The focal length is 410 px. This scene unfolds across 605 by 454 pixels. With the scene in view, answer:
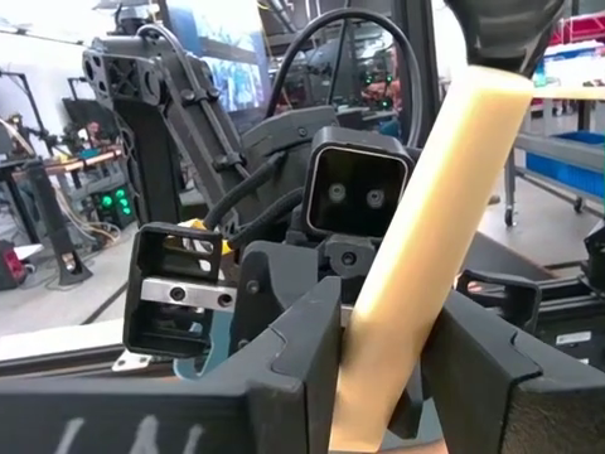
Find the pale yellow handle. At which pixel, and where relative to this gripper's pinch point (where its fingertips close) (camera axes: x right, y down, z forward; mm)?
[373, 378], offset (-5, 14, -18)

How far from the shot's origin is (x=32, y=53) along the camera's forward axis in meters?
4.88

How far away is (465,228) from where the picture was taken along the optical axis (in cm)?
7.7

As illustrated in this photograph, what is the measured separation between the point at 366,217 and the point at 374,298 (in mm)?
123

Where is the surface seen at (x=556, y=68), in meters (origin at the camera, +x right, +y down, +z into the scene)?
(1.425, -0.891, 2.151)

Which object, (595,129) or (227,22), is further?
(595,129)

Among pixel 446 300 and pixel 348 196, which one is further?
pixel 348 196

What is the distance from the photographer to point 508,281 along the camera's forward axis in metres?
0.19

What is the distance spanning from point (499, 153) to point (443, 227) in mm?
18

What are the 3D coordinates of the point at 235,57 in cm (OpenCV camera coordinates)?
(-18.5, -47.4, 116.8)

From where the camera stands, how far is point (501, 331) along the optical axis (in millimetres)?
70

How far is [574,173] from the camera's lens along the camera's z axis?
2170 millimetres

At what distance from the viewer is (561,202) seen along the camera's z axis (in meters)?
3.09

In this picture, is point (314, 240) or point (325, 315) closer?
point (325, 315)

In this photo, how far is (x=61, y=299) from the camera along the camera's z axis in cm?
313.5

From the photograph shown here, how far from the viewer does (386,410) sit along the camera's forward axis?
9.5cm

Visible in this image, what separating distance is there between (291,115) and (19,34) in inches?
225.73

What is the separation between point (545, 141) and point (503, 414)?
2.80m
